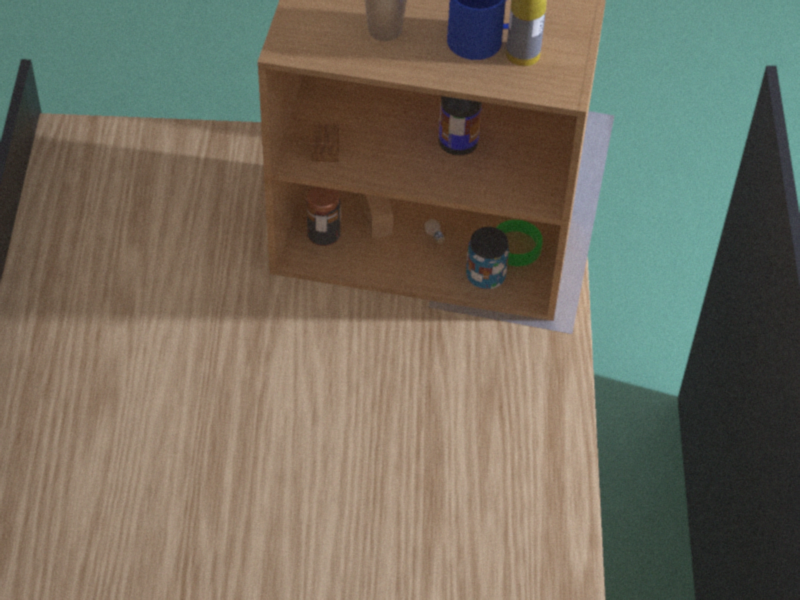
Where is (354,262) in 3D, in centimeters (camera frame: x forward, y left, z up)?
(308.0, 8.4, 6.9)

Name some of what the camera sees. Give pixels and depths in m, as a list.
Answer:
- bottle (459, 125): 2.840 m

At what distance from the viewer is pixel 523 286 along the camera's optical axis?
10.020ft

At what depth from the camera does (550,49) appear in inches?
106.06

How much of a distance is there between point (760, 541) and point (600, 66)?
2013 mm

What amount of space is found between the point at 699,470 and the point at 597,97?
4.437 ft

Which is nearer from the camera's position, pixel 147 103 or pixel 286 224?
pixel 286 224

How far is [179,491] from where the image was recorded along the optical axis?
2.780m

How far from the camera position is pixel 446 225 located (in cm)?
314.2

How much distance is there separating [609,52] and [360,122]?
6.534 ft

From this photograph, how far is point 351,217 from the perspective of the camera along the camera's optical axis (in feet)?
10.330

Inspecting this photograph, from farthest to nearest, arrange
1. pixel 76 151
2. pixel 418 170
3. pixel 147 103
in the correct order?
pixel 147 103, pixel 76 151, pixel 418 170

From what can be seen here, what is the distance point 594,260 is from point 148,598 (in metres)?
1.953

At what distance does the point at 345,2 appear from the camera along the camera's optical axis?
2752mm

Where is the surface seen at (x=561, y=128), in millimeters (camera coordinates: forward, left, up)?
(2946, -284, 302)

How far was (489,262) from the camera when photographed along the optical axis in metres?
2.982

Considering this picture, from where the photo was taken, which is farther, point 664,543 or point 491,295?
point 664,543

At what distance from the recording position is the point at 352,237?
10.228 ft
